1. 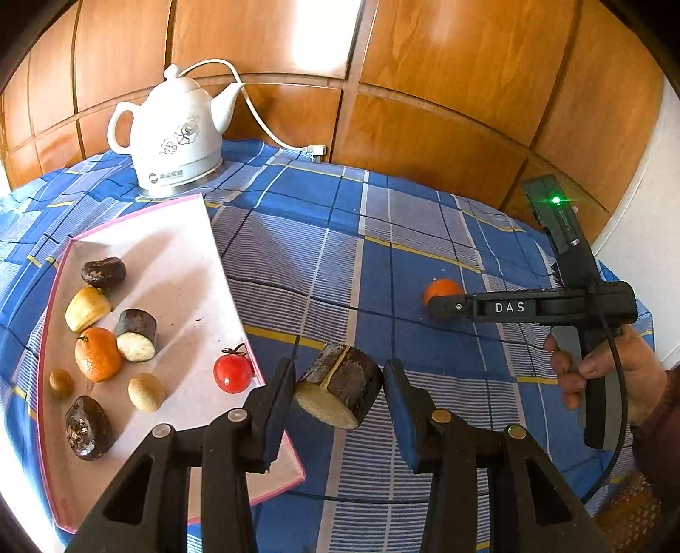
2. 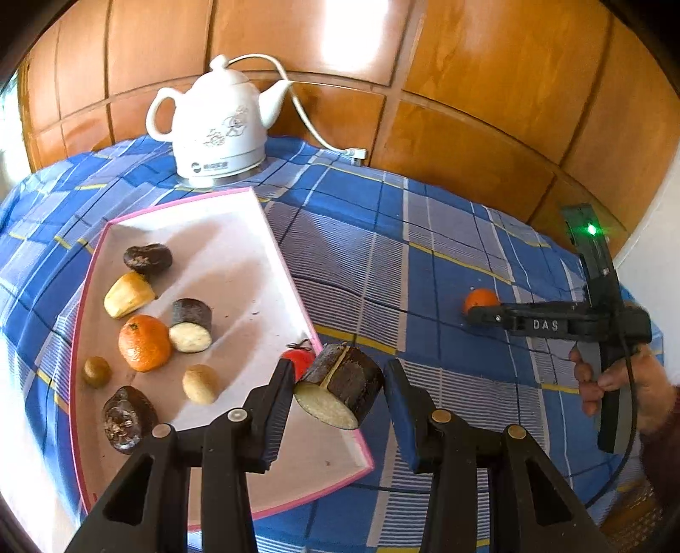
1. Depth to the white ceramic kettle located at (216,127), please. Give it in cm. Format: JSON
{"result_cm": 26.2}
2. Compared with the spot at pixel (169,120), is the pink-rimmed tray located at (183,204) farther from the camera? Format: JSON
{"result": false}
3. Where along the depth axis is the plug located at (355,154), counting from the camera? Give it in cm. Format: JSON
{"result_cm": 42.9}
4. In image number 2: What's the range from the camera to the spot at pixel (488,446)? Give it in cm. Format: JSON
{"result_cm": 6.4}
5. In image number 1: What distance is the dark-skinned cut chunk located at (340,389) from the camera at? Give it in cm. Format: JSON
{"result_cm": 10.0}
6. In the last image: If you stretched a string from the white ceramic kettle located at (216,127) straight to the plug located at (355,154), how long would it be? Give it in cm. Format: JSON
{"result_cm": 25.6}
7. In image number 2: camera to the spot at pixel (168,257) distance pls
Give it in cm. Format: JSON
{"result_cm": 19.8}
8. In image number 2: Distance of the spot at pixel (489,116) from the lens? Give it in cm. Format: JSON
{"result_cm": 33.6}
